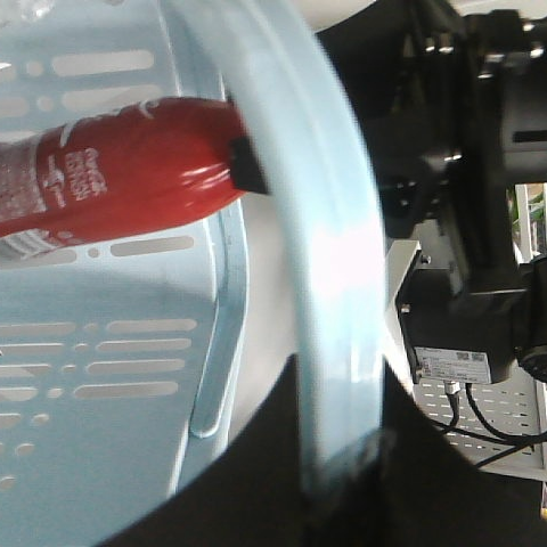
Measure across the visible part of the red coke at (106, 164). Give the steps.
True size ≈ 4.3 cm
Opposite edges: (96, 116), (122, 239)
Apparent size = sqrt((122 - 96)^2 + (239 - 116)^2) = 126 px
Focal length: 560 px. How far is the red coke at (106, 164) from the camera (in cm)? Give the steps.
Depth = focal length * true size / apparent size = 560 * 4.3 / 126 = 19.1 cm
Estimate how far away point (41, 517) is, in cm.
20.0
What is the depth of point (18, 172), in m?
0.184
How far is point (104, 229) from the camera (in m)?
0.194
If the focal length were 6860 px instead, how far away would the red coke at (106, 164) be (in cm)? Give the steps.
Depth = focal length * true size / apparent size = 6860 * 4.3 / 126 = 234.1 cm
